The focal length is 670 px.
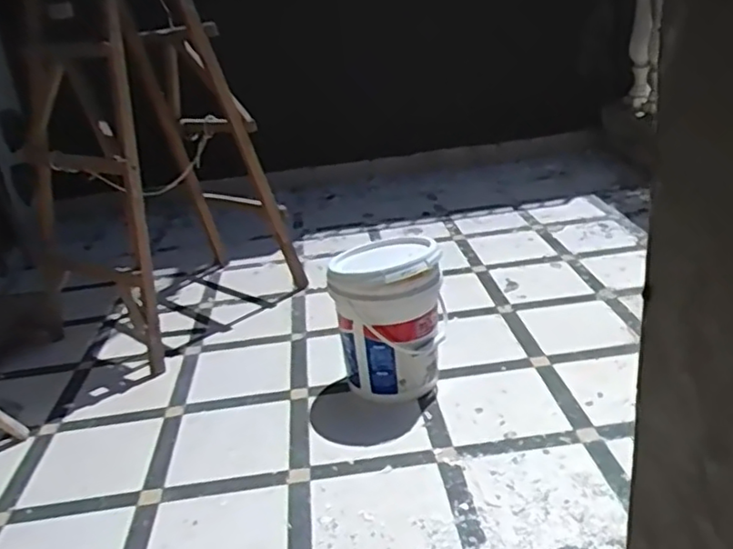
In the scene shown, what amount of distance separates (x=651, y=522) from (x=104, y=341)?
1912mm

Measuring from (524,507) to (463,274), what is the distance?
3.682 ft

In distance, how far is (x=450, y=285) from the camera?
2.288m

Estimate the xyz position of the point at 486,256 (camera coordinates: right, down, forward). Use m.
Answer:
(0.456, -0.068, 2.536)

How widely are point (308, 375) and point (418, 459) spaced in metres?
0.466

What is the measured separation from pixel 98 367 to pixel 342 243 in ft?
3.519

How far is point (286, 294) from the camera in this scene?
7.875ft

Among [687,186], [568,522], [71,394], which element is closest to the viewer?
[687,186]

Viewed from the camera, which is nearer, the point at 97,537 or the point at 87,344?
the point at 97,537

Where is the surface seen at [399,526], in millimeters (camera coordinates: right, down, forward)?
(68, 514, 1356)

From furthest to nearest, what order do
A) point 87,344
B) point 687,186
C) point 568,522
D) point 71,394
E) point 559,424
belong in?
point 87,344 > point 71,394 > point 559,424 > point 568,522 > point 687,186

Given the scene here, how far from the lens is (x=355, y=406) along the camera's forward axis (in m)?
1.763

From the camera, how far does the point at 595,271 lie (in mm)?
2301

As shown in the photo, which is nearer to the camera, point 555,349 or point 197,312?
point 555,349

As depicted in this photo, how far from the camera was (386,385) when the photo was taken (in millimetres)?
1717

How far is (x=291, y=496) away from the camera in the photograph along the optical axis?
1456 mm

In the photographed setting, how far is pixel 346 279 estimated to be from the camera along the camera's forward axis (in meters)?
1.648

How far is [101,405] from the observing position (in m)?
1.814

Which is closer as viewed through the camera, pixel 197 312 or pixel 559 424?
pixel 559 424

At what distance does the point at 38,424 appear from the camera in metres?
1.762

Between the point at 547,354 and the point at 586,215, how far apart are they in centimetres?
96.0

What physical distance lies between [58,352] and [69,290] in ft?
1.360

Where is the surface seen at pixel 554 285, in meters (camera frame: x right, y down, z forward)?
(0.636, 0.038, 2.252)
